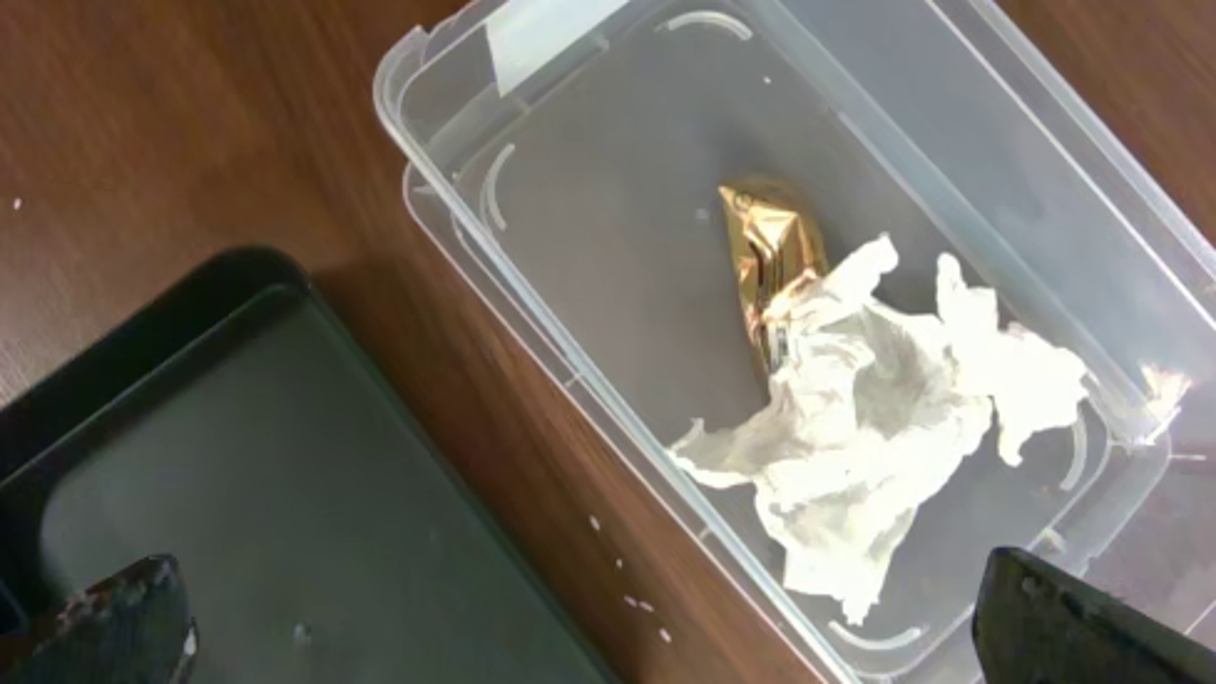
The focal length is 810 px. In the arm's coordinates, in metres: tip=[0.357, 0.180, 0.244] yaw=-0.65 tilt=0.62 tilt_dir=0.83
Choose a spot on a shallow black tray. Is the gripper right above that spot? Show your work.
Shallow black tray: at (217, 443)
Where the gripper would land: (547, 481)
Error right in the image ≈ -0.139 m
Error up in the image ≈ 0.014 m
Image right, in the arm's axes = (cos(yaw), sin(yaw)) = (cos(-0.65), sin(-0.65)) = (0.796, -0.605)
Image up, in the arm's axes = (-sin(yaw), cos(yaw)) = (0.605, 0.796)
Move = error right × image right + error up × image up = -0.139 × (0.796, -0.605) + 0.014 × (0.605, 0.796) = (-0.102, 0.095) m
Target = tip + move = (0.357, 0.180) + (-0.102, 0.095) = (0.255, 0.275) m
Distance to move = √((-0.102)² + 0.095²) = 0.139 m
Lined up (within 0.02 m)? 0.139 ≥ 0.02, so no
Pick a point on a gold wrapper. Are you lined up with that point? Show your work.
Gold wrapper: at (774, 235)
Where the gripper would land: (547, 481)
Error right in the image ≈ 0.090 m
Error up in the image ≈ 0.102 m
Image right, in the arm's axes = (cos(yaw), sin(yaw)) = (cos(-0.65), sin(-0.65)) = (0.796, -0.605)
Image up, in the arm's axes = (-sin(yaw), cos(yaw)) = (0.605, 0.796)
Move = error right × image right + error up × image up = 0.090 × (0.796, -0.605) + 0.102 × (0.605, 0.796) = (0.133, 0.027) m
Target = tip + move = (0.357, 0.180) + (0.133, 0.027) = (0.490, 0.207) m
Distance to move = √(0.133² + 0.027²) = 0.136 m
Lined up (within 0.02 m)? 0.136 ≥ 0.02, so no
